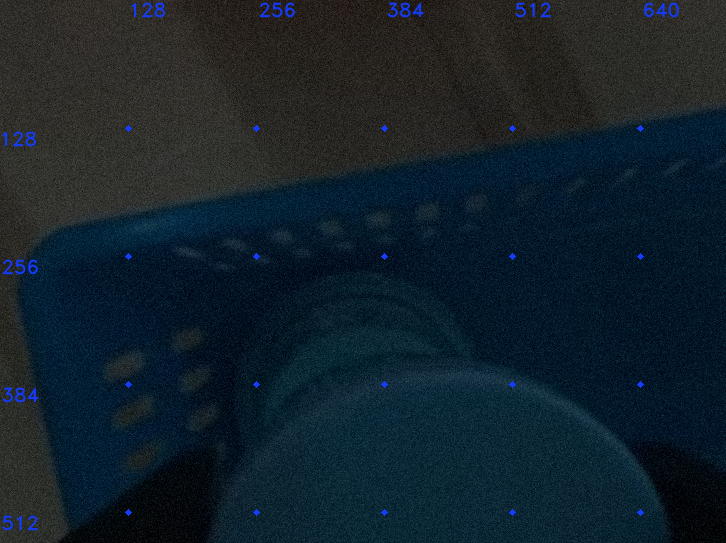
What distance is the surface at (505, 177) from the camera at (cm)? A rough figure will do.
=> 13
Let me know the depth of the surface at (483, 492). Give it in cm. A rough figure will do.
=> 9
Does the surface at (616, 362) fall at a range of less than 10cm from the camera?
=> no
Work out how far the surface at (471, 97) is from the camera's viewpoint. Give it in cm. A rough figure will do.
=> 19
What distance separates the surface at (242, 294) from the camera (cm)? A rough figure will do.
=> 18
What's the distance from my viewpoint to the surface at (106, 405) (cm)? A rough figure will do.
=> 14
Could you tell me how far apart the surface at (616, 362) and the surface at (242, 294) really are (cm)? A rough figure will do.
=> 7
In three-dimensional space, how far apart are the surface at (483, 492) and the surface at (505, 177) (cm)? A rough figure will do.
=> 5
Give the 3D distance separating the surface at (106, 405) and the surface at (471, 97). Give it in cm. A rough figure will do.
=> 9
